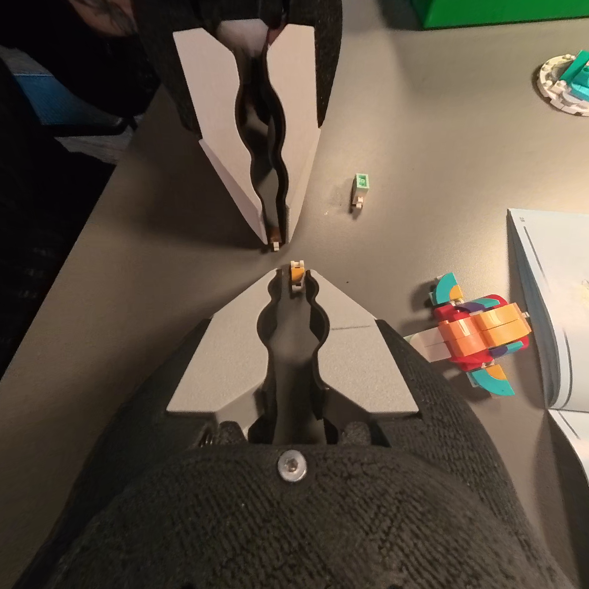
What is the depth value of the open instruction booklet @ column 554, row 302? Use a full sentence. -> Looking through the camera, the open instruction booklet @ column 554, row 302 is about 0.141 metres away.
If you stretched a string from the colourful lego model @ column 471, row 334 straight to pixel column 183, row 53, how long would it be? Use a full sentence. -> Measured point to point, the colourful lego model @ column 471, row 334 and pixel column 183, row 53 are 0.185 metres apart.
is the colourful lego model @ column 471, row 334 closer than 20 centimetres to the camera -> Yes
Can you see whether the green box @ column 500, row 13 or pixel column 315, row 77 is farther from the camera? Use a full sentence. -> Of the green box @ column 500, row 13 and pixel column 315, row 77, the one farther from the camera is the green box @ column 500, row 13.
